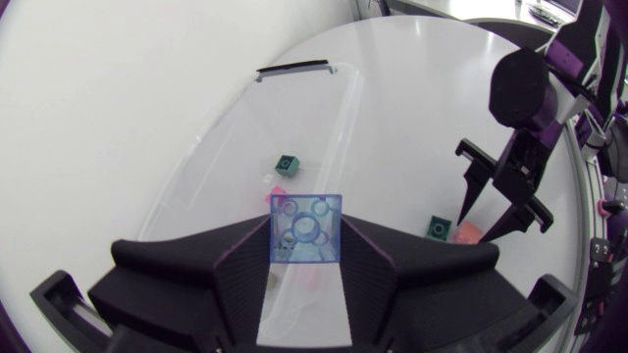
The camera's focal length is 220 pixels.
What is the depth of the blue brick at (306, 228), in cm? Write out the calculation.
Actual span ≈ 3.2 cm
Opposite edges: (306, 194), (306, 263)
Span in pixels = 263 − 194 = 69 px
Distance = focal length × actual span / span in pixels = 220 × 3.2 / 69 = 10.2 cm
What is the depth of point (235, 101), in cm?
30.5
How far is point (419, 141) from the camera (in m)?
0.352
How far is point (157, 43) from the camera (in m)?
0.384
